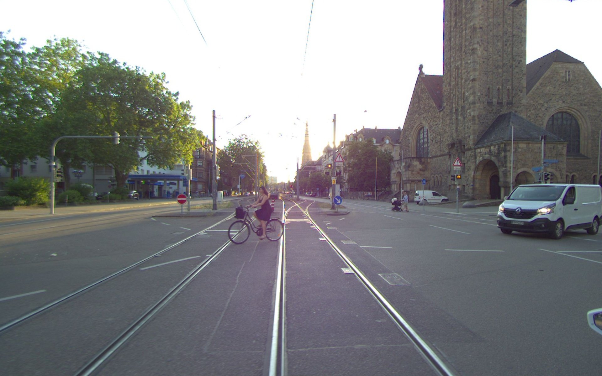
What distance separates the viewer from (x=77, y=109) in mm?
39700

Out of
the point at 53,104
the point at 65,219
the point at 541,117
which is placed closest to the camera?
the point at 65,219

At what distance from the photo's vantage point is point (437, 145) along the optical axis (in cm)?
4592

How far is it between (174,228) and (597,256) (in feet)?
42.7

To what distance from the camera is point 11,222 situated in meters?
16.3

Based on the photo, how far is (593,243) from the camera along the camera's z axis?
9354 mm

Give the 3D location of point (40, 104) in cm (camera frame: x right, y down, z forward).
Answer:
(-3582, -1123, 4212)

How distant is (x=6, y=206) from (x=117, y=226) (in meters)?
18.6

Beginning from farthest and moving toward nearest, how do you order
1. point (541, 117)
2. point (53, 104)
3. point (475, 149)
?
1. point (53, 104)
2. point (541, 117)
3. point (475, 149)

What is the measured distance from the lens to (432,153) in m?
47.2

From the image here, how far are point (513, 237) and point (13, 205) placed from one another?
111 ft

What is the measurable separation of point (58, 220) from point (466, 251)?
20.4 m

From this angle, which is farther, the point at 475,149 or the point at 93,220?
the point at 475,149

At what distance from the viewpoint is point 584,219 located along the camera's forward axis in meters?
12.2

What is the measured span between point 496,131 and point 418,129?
61.3 feet

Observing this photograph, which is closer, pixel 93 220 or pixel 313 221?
pixel 313 221

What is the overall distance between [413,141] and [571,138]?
70.4ft

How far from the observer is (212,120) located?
23.9m

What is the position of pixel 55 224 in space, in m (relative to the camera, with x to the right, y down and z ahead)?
(-12.19, 1.62, 15.17)

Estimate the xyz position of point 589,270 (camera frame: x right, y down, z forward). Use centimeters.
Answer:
(561, 152, 605)

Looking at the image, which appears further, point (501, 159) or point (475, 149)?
point (475, 149)

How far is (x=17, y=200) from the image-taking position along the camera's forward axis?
25.3 meters

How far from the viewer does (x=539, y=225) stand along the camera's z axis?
1103 centimetres
